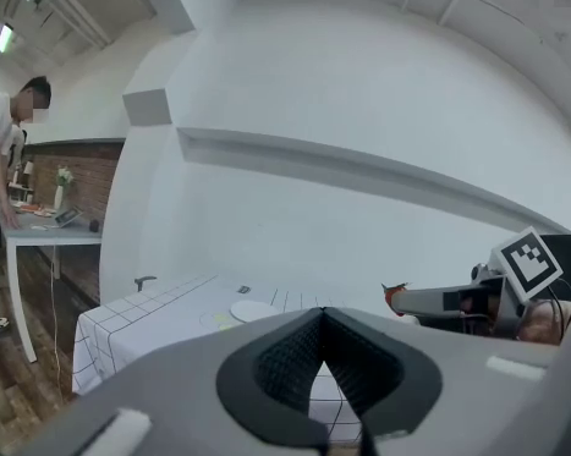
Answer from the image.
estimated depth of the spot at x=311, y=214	0.97 metres.
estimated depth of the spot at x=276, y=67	0.87 metres.
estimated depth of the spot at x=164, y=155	0.93 metres.
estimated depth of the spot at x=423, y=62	0.73 metres.
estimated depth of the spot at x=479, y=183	0.67 metres.
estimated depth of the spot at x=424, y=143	0.73 metres.
